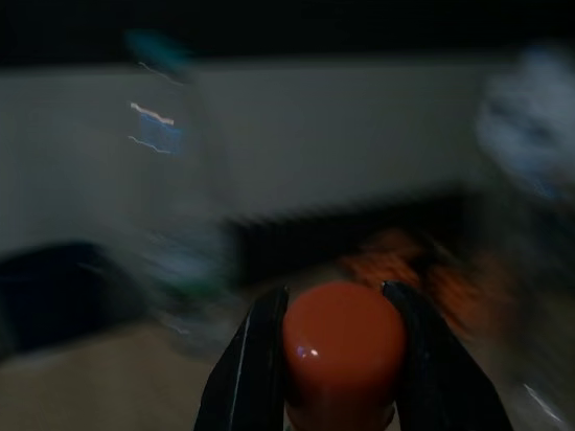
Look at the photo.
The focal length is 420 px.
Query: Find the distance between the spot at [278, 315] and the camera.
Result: 8.2 centimeters
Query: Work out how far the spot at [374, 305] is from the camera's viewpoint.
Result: 8.3 centimeters
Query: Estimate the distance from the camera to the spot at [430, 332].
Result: 7.6 centimeters
